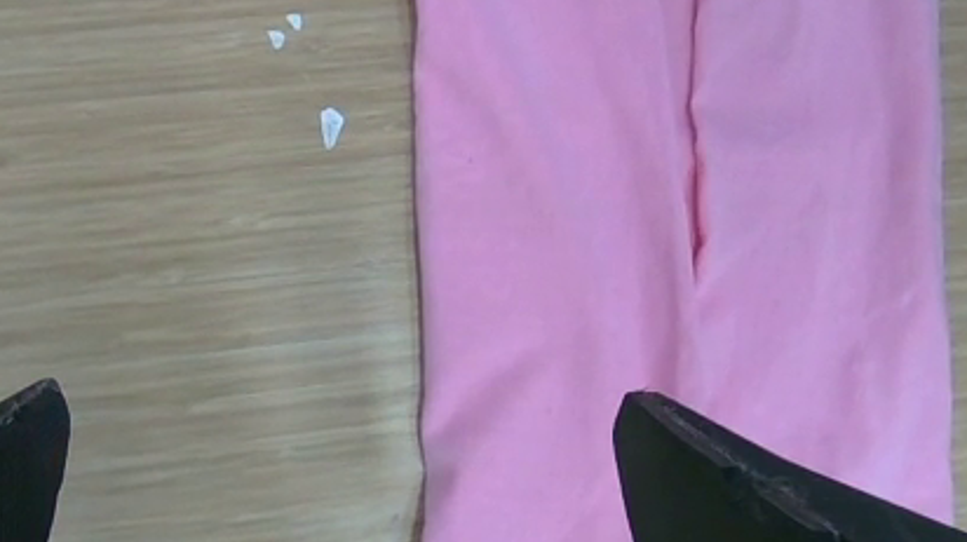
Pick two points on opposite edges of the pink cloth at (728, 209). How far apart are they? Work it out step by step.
Actual span ≈ 22.5 cm
Edges: (419, 215), (940, 206)
Span in pixels = √((940 - 419)² + (215 - 206)²) = 521 px
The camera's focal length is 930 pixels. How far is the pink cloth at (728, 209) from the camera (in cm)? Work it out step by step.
Distance from the camera = focal length × actual span / span in pixels = 930 × 22.5 / 521 = 40.2 cm
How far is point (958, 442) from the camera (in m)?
0.384
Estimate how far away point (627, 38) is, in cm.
38.2
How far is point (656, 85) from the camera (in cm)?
38.1
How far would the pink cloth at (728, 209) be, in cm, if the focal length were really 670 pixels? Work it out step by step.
Distance from the camera = focal length × actual span / span in pixels = 670 × 22.5 / 521 = 28.9 cm
